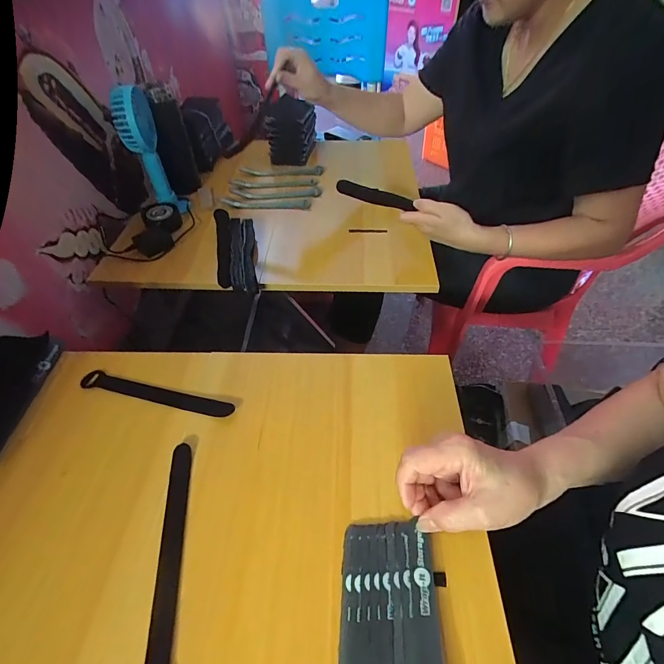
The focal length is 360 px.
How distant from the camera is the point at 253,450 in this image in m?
0.373

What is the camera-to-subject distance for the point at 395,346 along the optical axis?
1204 mm

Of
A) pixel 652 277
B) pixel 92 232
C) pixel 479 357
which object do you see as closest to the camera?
pixel 92 232

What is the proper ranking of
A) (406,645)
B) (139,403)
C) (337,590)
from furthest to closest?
(139,403) > (337,590) > (406,645)

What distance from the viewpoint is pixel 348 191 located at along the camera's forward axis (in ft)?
1.793

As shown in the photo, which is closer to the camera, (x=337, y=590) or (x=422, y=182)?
(x=337, y=590)

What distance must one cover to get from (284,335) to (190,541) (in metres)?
0.951

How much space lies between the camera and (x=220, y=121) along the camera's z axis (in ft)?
2.835

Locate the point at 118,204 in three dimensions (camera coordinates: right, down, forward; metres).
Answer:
(-0.416, -0.248, 0.707)

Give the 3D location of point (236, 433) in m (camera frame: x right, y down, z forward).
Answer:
(-0.101, 0.108, 0.384)

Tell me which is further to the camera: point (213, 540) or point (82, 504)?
point (82, 504)

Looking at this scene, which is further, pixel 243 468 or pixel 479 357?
pixel 479 357

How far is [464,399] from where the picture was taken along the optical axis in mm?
887

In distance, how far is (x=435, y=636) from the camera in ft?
0.873

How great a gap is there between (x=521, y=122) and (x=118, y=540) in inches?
28.62

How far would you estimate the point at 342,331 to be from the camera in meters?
0.879

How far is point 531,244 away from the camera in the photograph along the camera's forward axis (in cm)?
55.2

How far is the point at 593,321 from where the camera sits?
4.166ft

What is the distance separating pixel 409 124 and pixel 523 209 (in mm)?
300

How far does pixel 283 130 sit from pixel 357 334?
19.45 inches

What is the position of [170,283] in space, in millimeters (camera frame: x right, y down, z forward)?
(-268, -80, 603)

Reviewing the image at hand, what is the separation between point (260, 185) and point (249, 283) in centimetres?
35.5

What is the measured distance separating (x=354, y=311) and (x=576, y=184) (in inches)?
19.58
